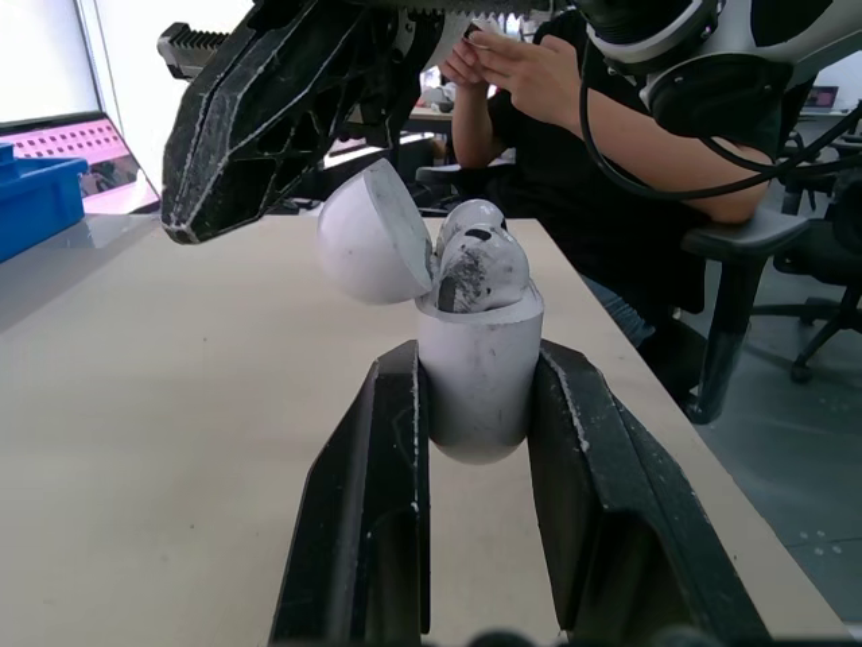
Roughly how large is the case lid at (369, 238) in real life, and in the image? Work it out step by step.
Physical size ≈ 1.9 cm
Edge pixels: (341, 186), (404, 301)
Apparent size = √((404 - 341)² + (301 - 186)²) = 131 px
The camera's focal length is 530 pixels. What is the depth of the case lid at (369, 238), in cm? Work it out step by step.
Distance = focal length × physical size / apparent size = 530 × 1.9 / 131 = 7.7 cm
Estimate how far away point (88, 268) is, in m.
0.425
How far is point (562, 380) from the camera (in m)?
0.077
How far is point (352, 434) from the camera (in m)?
0.070
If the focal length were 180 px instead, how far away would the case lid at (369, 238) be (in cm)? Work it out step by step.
Distance = focal length × physical size / apparent size = 180 × 1.9 / 131 = 2.6 cm
